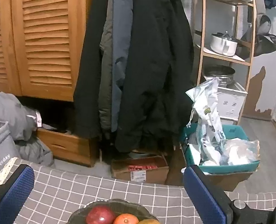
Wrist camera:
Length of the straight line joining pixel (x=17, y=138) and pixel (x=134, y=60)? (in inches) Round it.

25 in

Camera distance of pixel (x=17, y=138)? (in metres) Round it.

0.70 m

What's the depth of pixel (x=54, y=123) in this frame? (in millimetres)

996 mm

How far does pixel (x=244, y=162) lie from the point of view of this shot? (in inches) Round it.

26 in

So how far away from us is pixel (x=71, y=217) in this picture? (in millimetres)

370 mm

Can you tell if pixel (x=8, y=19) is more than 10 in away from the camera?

Yes

